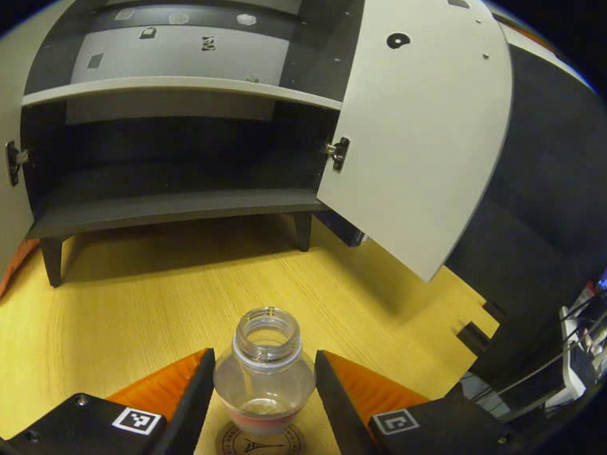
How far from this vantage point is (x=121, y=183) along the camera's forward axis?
12.98 inches

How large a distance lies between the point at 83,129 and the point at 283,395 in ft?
1.986

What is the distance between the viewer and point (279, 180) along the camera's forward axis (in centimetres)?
44.9

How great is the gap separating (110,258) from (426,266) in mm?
454

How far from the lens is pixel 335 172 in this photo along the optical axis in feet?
1.201

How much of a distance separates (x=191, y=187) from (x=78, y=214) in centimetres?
17.8

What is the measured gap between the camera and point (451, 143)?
218mm

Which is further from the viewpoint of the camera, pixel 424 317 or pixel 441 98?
pixel 424 317

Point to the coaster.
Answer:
(260,449)

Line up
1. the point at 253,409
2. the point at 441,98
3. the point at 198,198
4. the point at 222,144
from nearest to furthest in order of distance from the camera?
1. the point at 253,409
2. the point at 441,98
3. the point at 198,198
4. the point at 222,144

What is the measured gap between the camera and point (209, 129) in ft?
1.688

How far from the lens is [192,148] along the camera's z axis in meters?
0.518

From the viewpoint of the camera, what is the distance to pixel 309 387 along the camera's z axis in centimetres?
11.1

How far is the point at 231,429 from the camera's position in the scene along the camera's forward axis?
0.153 meters

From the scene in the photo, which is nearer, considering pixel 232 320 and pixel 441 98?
pixel 441 98

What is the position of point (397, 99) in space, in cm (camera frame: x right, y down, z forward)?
(12.3, -18.3, 26.7)

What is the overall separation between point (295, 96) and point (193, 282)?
324 millimetres

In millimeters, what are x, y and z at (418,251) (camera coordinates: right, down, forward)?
(128, 27, 262)
